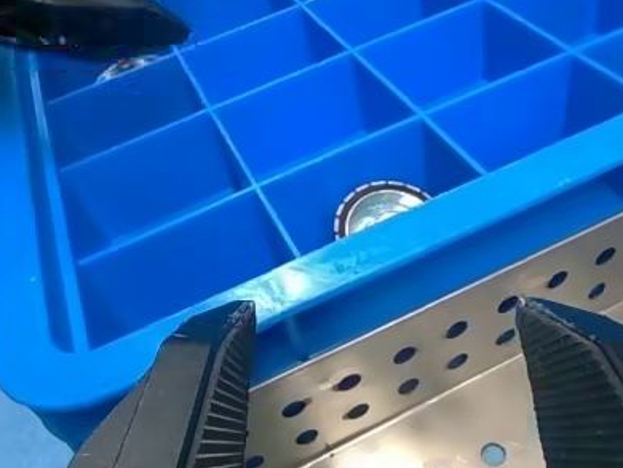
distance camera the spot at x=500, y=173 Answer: roughly 14.6cm
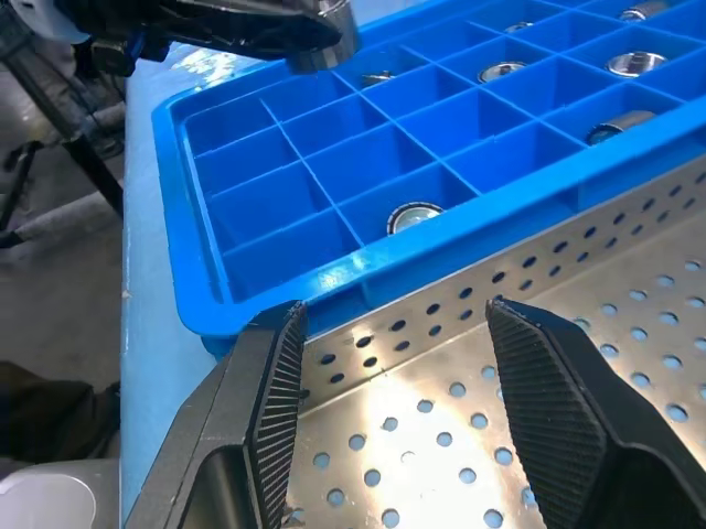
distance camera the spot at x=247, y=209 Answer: roughly 23.8cm
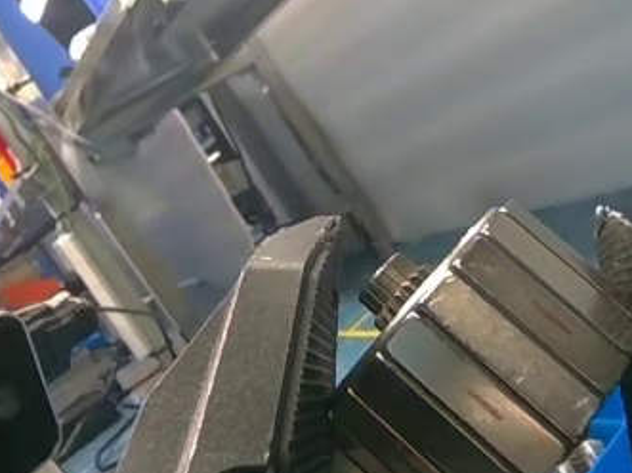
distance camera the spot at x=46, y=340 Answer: roughly 20.7cm
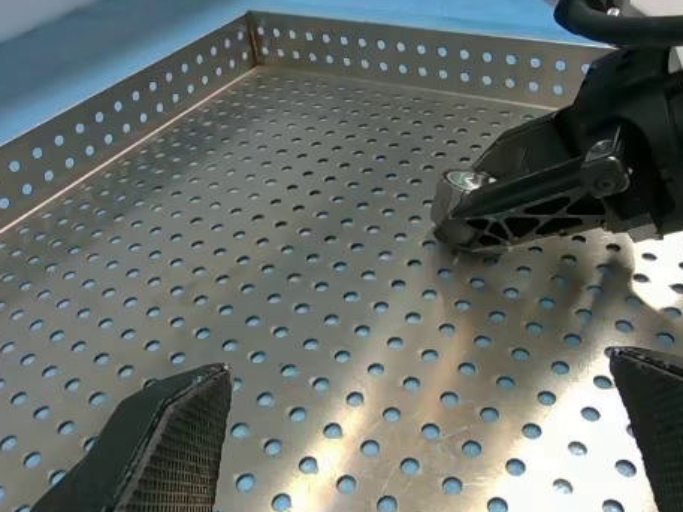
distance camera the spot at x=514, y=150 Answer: roughly 25.1cm
